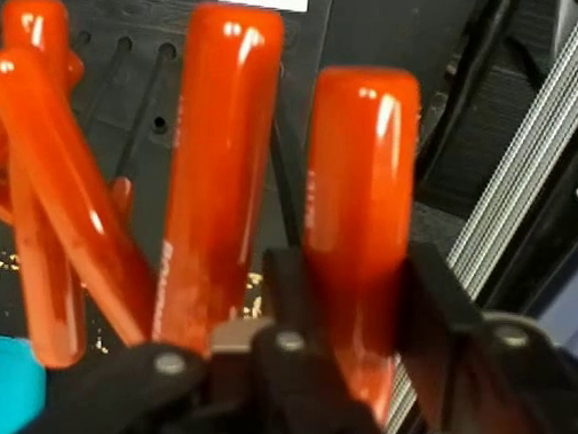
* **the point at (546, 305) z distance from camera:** 0.39 m
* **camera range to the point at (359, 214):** 0.16 m
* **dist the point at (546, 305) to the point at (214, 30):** 0.27 m
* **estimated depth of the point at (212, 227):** 0.18 m
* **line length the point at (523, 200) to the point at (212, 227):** 0.29 m
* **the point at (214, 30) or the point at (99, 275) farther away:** The point at (99, 275)
